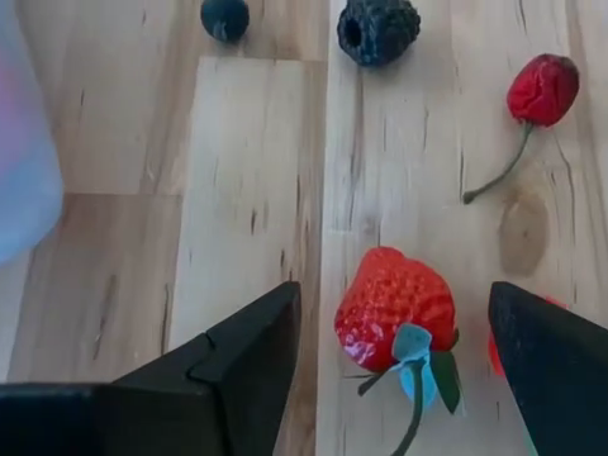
Plotting raw top-origin pixel (x, y) centers on a standard y-up chart, which point sits nearer the chart's top, the small red tomato near (542, 94) or the dark berry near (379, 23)?
the small red tomato
To pass between the small red tomato near (542, 94) and the red strawberry near (398, 293) without going around either, which side of the small red tomato near (542, 94) should the fingers skim past, right or left?
left
Which direction, right or left, is a sideways-moving arm going if it passes over the small red tomato near (542, 94) before the dark berry?
left
Is less or more of the red strawberry near (398, 293) found on the photo's left half than on its right half?
less
